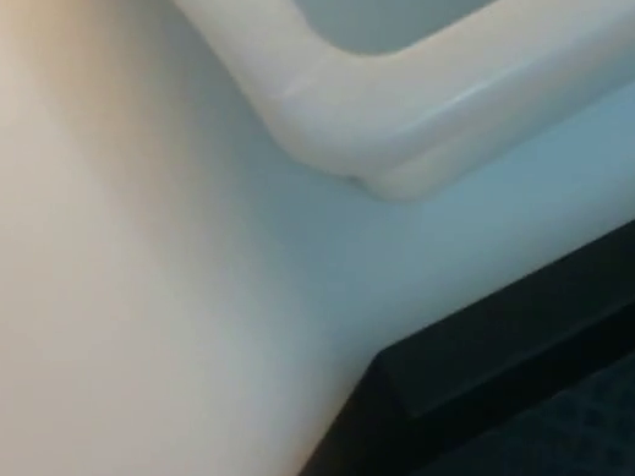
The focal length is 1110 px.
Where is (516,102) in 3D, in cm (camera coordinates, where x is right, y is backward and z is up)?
(5.1, -28.4, 3.5)

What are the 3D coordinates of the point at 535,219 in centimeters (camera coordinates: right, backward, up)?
(7.9, -40.1, 0.7)

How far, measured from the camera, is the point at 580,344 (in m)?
0.36

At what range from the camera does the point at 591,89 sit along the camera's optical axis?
389mm

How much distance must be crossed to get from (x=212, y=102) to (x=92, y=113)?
4.4 cm

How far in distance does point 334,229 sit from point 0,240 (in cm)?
12.0

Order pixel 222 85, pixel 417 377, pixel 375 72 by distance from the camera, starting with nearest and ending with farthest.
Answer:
pixel 375 72 → pixel 417 377 → pixel 222 85

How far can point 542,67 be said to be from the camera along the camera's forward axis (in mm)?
276

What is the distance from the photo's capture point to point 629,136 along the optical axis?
1.335 ft

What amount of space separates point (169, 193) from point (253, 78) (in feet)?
0.51

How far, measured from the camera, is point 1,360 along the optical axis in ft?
1.35

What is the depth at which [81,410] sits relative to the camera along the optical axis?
40.2cm

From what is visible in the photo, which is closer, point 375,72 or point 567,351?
point 375,72

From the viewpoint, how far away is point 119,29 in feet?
1.47

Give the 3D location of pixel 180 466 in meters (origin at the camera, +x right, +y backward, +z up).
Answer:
(-0.047, -0.390, -0.079)

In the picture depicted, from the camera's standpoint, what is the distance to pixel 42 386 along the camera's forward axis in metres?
0.41

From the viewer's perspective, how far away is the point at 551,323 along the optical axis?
1.175ft

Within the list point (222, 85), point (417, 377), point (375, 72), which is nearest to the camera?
point (375, 72)

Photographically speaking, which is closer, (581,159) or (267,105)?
(267,105)

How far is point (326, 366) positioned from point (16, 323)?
11.1 cm

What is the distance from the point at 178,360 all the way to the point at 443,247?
0.10 m

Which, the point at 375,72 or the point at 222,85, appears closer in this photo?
the point at 375,72

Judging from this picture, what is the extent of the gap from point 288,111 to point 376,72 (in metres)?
0.02
